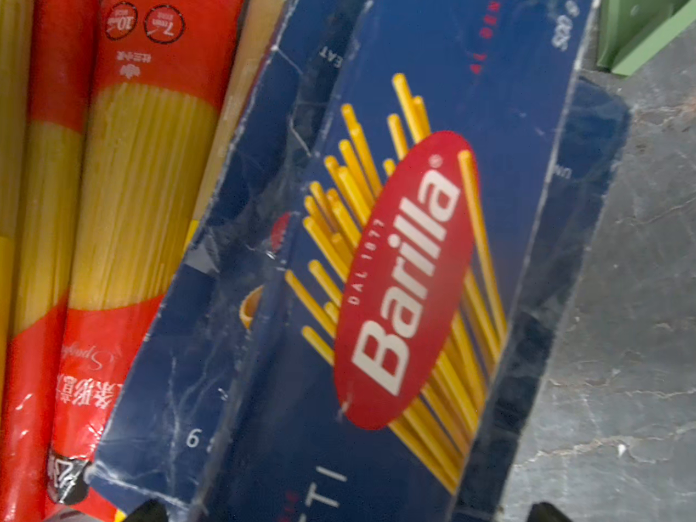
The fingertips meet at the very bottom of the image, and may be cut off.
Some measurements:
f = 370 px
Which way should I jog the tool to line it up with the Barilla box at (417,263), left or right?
right

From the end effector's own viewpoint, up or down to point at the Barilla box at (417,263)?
up

